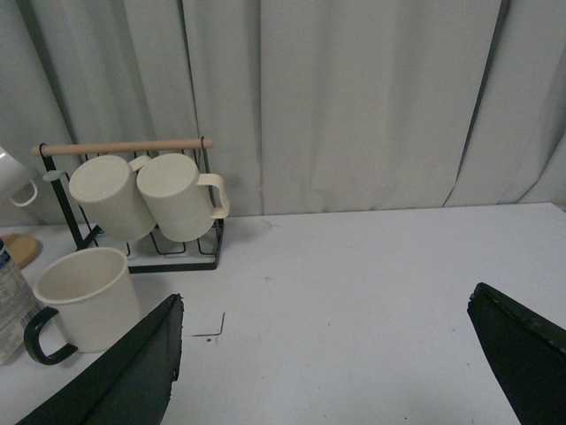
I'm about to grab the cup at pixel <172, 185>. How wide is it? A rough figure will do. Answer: 9 centimetres
